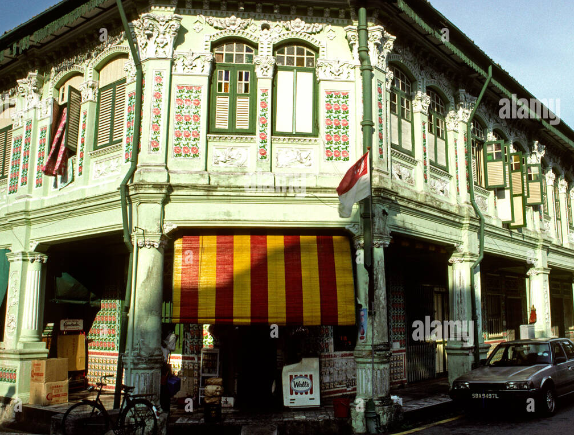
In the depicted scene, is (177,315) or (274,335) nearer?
(177,315)

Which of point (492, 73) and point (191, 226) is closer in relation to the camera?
point (191, 226)

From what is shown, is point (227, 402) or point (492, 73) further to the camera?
point (492, 73)

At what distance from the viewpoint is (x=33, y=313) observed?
1316cm

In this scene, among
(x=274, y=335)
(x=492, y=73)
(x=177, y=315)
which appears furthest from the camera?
(x=492, y=73)

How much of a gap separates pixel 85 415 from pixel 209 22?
8.34 metres

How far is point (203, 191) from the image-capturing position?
10.9 meters

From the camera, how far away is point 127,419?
31.7 feet

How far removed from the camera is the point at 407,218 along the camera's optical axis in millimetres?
12451

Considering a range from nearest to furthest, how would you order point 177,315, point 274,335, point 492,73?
point 177,315 → point 274,335 → point 492,73

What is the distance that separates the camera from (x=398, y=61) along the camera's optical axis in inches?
514

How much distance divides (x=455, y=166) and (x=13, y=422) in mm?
12889

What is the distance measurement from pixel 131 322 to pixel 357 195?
16.7 ft

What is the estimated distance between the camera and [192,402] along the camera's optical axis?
11.5 metres

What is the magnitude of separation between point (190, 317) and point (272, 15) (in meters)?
6.78

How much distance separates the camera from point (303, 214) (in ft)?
36.4

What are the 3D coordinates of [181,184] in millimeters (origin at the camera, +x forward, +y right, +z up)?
(10844, -2152, 667)

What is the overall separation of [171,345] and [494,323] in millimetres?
13221

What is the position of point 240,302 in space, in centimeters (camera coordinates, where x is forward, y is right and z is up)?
(1039, -91, -164)

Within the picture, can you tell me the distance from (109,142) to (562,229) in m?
18.7

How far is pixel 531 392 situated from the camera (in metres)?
10.6

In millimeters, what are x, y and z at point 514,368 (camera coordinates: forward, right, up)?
(11535, 4827, -3197)

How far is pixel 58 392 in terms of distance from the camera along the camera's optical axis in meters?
12.3
